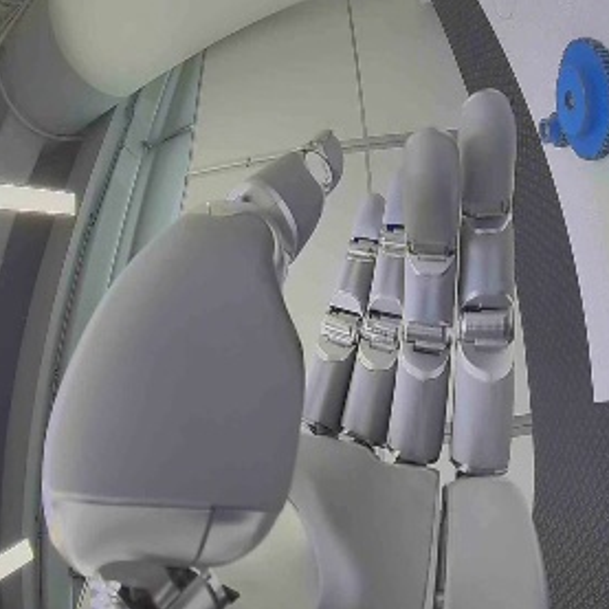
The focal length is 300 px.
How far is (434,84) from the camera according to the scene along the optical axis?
110.9 cm

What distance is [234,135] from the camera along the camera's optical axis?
138.7 centimetres

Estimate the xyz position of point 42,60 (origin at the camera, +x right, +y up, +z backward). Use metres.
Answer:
(-1.392, 1.011, -0.984)

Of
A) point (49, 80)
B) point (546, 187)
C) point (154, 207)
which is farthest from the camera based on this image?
point (154, 207)

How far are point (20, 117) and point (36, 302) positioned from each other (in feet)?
3.178

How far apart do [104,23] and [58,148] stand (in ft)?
3.446

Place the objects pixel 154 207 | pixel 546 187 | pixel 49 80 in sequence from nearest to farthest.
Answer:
pixel 546 187, pixel 49 80, pixel 154 207

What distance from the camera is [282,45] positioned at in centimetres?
136.7

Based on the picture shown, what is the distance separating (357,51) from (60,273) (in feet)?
6.228

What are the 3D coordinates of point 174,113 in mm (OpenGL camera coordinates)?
(-958, 1127, -1895)

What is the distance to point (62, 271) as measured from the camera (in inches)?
54.52

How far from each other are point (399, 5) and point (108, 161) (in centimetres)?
202.8

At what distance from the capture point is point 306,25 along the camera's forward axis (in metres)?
1.339

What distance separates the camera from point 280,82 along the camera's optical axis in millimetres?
1340

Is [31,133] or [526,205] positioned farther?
[31,133]

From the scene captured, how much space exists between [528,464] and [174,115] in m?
2.569

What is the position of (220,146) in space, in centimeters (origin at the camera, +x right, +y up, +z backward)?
(-42.7, 64.8, -140.6)

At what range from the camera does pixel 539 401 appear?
11.06 inches

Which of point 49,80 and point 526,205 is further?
point 49,80

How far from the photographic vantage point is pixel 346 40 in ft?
4.119

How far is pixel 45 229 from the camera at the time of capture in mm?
1494

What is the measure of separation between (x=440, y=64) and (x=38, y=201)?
194.8 centimetres

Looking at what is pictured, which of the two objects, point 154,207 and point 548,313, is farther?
point 154,207
